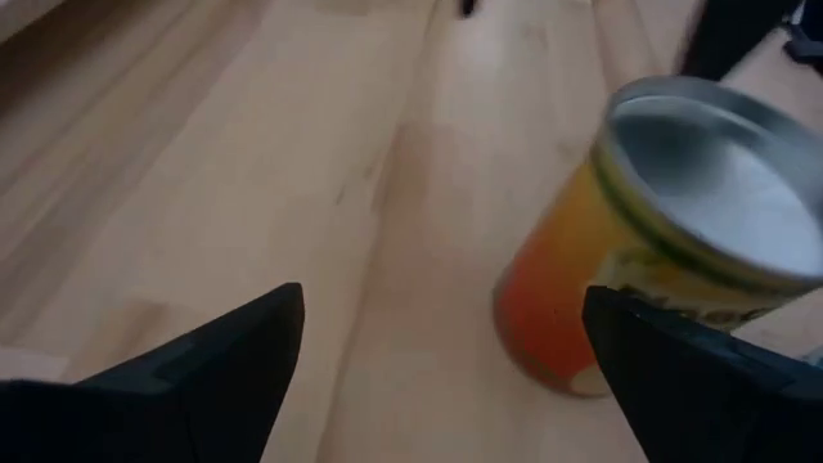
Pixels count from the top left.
For someone facing the lens head-on, which arm, left or right, would have to reach across their body to touch the shiny lid at pixel <722, 161>?
a. right
b. left
a.
Coming at the shiny lid at pixel <722, 161> from the side nearest the gripper: is that from the left or right in the image?
a. left
b. right
a.
